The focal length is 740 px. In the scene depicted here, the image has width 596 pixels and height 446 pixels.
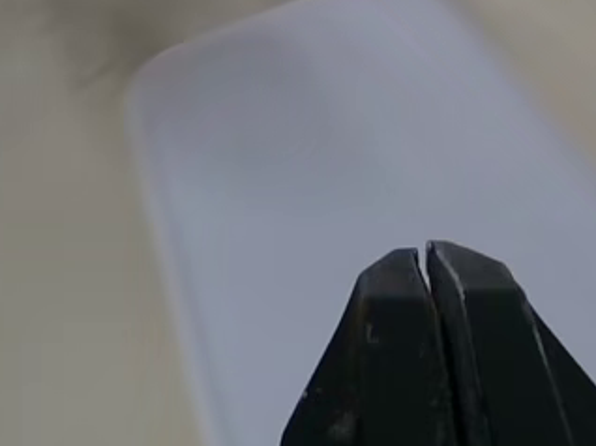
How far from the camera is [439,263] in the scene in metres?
0.086

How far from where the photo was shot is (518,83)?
0.607ft

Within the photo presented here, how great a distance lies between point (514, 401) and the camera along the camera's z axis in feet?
0.210

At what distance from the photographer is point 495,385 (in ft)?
0.214

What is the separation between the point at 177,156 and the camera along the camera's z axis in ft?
0.646

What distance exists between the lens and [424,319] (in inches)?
2.95

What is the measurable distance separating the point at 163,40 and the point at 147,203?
6.5cm

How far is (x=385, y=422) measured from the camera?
0.064m

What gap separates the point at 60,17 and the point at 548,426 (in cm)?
22.9

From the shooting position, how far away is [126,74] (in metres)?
0.224

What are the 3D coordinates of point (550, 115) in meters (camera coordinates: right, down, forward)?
(0.062, -0.026, 0.176)

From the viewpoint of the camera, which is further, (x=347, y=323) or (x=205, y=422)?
(x=205, y=422)

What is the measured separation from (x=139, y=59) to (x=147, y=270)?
80 mm

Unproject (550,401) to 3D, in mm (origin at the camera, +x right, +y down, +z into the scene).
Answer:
(22, 16, 65)

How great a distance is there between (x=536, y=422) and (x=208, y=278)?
11.7 cm

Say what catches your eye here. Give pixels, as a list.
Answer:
- case [328,139]
